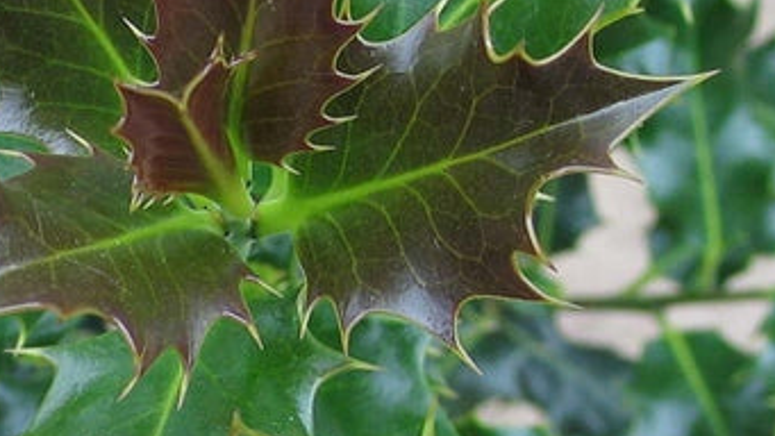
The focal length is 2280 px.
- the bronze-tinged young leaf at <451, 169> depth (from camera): 262 millimeters
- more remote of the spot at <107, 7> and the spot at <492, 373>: the spot at <492, 373>
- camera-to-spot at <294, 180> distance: 281 millimeters
